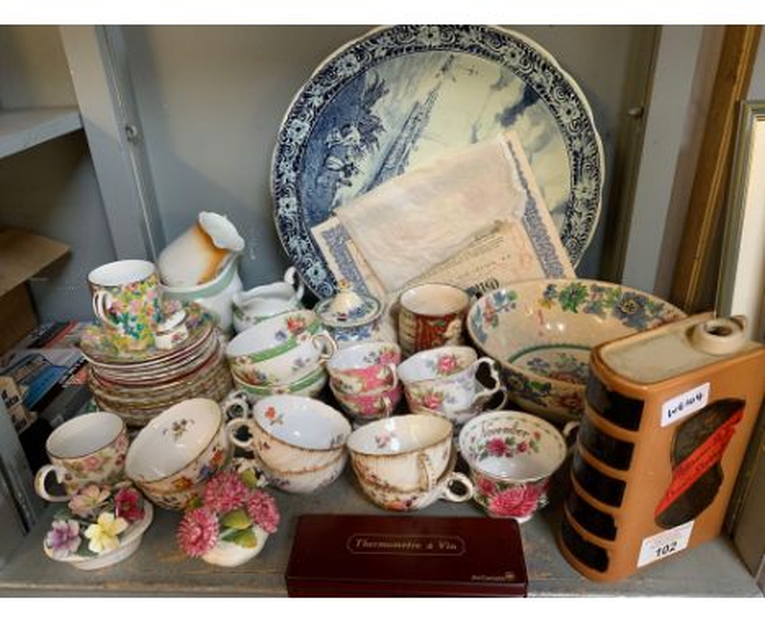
does the gilt rimmed teacup seen at (293,433) sit closer to the lens than the red wooden box does
Reply YES or NO. NO
Depth to the spot at (198,291), please. [cm] 92.9 cm
how far away is the spot at (10,249) from the camera in this shot
[cm] 100.5 cm
